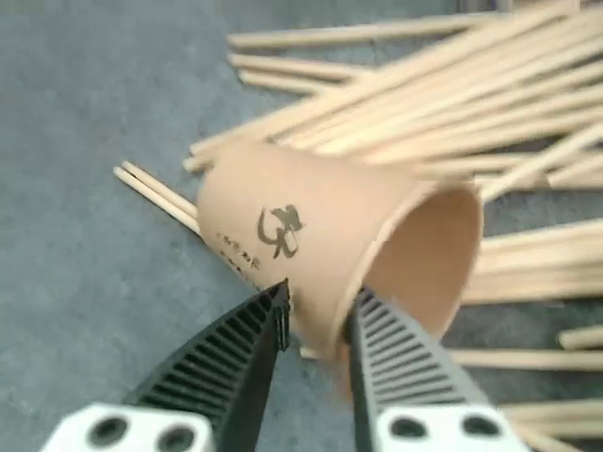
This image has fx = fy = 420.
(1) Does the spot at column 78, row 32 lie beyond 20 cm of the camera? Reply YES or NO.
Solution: YES.
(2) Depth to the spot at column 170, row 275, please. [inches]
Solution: Roughly 8.9 in.
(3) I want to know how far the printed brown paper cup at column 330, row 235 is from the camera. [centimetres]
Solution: Roughly 12.5 cm.
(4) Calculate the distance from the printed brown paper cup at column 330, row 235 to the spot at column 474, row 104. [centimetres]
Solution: Roughly 10.0 cm.
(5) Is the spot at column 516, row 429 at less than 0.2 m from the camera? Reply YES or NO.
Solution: YES.
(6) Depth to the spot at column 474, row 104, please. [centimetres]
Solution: Roughly 18.0 cm.
